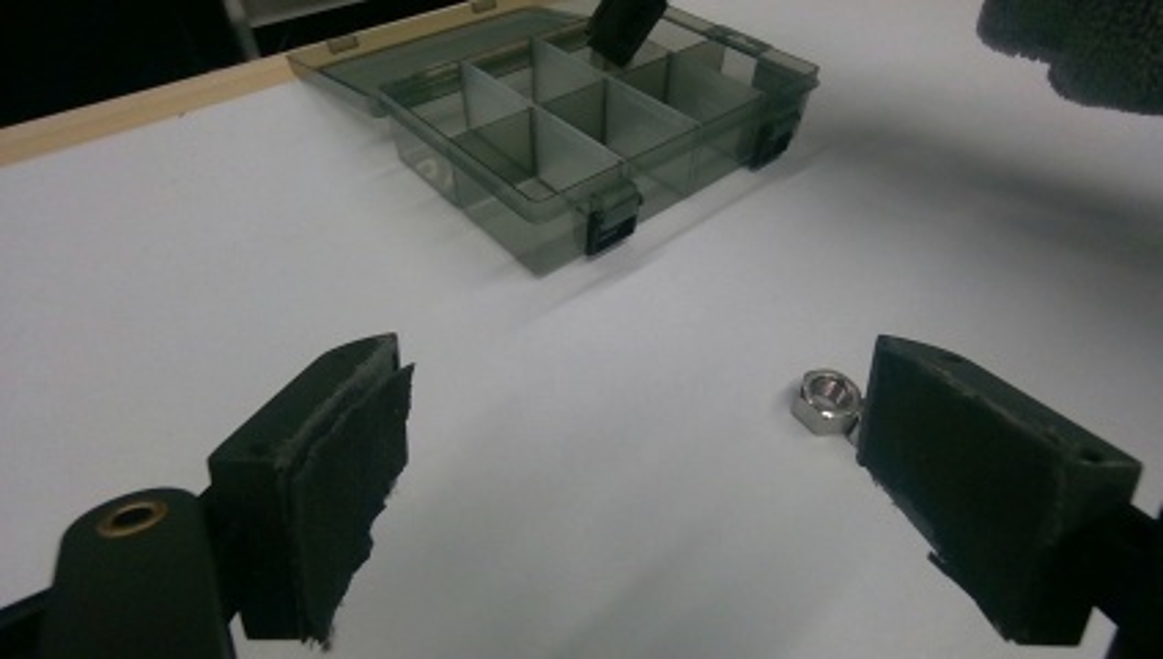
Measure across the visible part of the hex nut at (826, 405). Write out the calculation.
Actual size ≈ 2.2 cm
Endpoints: (826, 372), (826, 432)
Size in the image = 432 - 372 = 60 px
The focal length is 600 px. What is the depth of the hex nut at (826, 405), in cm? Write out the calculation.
Depth = focal length * actual size / size in the image = 600 * 2.2 / 60 = 22.0 cm
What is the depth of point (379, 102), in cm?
30.3
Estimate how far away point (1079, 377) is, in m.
0.241
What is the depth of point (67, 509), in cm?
19.4
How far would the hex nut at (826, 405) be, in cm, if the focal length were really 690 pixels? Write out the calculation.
Depth = focal length * actual size / size in the image = 690 * 2.2 / 60 = 25.3 cm
